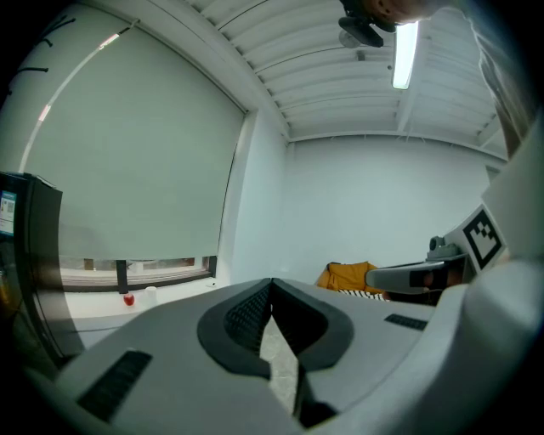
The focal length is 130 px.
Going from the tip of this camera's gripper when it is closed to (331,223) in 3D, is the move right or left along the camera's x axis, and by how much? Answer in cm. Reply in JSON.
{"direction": "right", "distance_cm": 85.9}

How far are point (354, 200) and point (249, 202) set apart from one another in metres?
1.494

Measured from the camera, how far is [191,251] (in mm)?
1030

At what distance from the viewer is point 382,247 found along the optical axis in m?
1.436

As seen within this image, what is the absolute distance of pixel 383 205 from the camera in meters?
1.495

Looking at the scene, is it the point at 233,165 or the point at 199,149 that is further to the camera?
the point at 233,165

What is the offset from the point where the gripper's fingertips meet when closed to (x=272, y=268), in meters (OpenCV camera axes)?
(-0.008, 0.772, 1.832)

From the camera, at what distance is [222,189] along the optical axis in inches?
51.61

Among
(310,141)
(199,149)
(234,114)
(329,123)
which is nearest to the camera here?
(199,149)

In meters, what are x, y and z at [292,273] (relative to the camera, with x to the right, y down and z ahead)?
(0.324, 0.913, 1.929)

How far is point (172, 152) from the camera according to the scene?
81.5 centimetres

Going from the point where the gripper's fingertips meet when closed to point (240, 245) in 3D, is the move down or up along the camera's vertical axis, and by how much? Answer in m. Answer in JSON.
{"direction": "down", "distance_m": 0.258}

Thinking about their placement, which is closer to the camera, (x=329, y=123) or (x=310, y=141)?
(x=329, y=123)

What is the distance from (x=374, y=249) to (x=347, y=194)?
88.8 centimetres

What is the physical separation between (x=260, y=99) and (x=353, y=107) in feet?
4.423

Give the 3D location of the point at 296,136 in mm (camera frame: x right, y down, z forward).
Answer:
(427, -1446, 2071)

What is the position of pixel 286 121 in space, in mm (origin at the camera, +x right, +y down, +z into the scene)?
(250, -1662, 1923)

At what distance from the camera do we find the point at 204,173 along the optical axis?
1102 mm

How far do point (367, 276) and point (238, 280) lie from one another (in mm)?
1404

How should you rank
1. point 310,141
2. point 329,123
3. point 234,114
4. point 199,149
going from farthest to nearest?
1. point 310,141
2. point 329,123
3. point 234,114
4. point 199,149

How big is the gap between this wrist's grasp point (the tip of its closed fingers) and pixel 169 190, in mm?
1121

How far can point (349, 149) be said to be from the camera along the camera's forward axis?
1789mm

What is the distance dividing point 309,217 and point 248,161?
47.49 inches

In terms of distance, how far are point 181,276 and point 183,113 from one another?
151.3cm

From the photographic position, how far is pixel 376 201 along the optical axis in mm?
1545

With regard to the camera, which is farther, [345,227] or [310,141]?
[310,141]

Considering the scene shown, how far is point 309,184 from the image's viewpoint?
2019 millimetres
